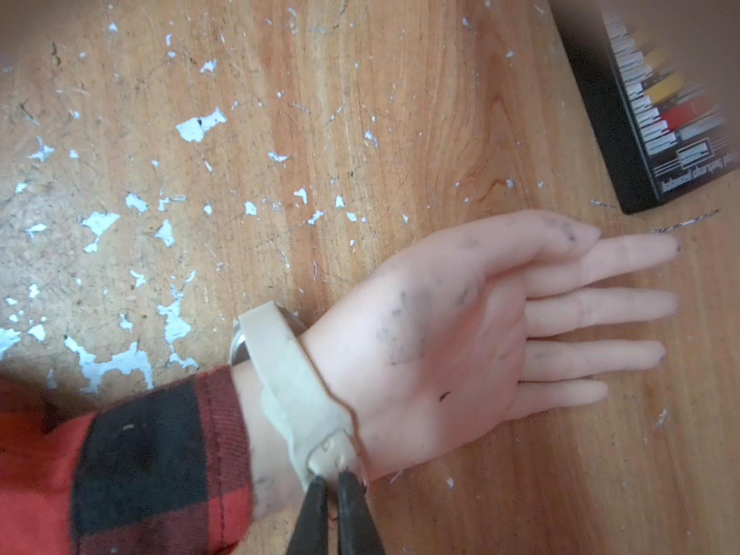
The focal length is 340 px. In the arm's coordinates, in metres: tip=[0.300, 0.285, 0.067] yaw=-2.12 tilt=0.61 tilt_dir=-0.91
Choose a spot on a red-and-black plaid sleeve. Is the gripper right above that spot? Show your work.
Red-and-black plaid sleeve: at (18, 515)
Spot straight below the gripper: (307, 441)
Offset right in the picture ~ -0.080 m
Offset up in the picture ~ -0.002 m
Picture right, in the arm's axes = (cos(yaw), sin(yaw)) = (cos(-2.12), sin(-2.12)) = (-0.522, -0.853)
Picture up, in the arm's axes = (-sin(yaw), cos(yaw)) = (0.853, -0.522)
Move = offset right * picture right + offset up * picture up = -0.080 * (-0.522, -0.853) + (-0.002) * (0.853, -0.522) = (0.040, 0.069) m
Goal = tip + move = (0.300, 0.285) + (0.040, 0.069) = (0.340, 0.354) m
Distance to move = sqrt(0.040**2 + 0.069**2) = 0.080 m
Lined up (within 0.02 m)? 0.080 >= 0.02, so no
